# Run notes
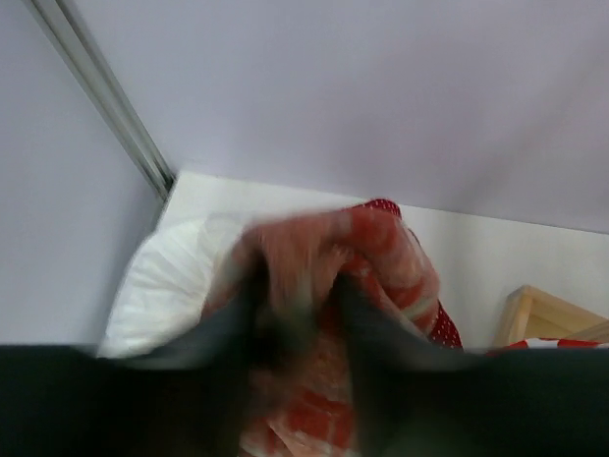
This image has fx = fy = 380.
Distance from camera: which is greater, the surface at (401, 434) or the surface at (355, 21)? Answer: The surface at (355, 21)
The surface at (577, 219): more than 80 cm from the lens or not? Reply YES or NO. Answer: NO
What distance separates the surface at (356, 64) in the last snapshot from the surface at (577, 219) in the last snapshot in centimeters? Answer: Roughly 42.2 cm
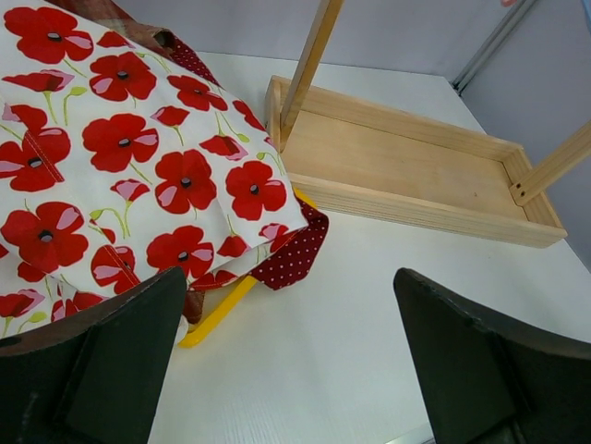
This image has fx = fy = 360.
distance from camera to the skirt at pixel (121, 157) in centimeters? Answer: Roughly 31.3 cm
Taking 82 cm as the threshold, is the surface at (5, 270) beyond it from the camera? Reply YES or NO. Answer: NO
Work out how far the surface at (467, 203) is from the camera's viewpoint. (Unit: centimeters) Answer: Roughly 68.2 cm
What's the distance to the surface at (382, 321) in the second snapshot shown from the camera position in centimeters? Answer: Roughly 49.3 cm
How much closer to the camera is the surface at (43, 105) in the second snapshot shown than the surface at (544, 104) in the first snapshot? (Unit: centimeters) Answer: 10.0 cm
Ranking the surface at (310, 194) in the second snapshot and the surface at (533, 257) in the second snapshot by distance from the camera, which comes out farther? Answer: The surface at (533, 257) in the second snapshot
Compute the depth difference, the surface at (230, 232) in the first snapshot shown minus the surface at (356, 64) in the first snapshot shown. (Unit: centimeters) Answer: Roughly 16.6 cm
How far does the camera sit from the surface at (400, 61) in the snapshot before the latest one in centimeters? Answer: Roughly 39.0 cm
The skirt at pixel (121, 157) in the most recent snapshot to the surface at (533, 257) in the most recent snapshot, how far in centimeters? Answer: Roughly 70.8 cm
